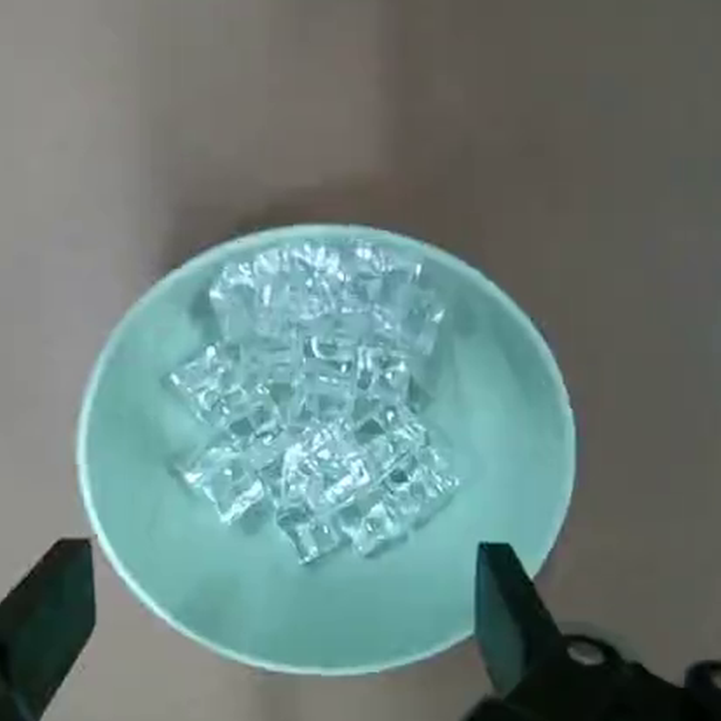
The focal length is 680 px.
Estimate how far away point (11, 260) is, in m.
0.22
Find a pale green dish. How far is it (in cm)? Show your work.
Pixel: (531, 466)
Opposite edges: (77, 450), (575, 450)
Apparent span = 575 - 77 = 498 px
True span ≈ 13.3 cm
Depth = focal length · true span / apparent span = 680 · 13.3 / 498 = 18.2 cm
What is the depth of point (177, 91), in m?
0.21
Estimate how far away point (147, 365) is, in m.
0.20
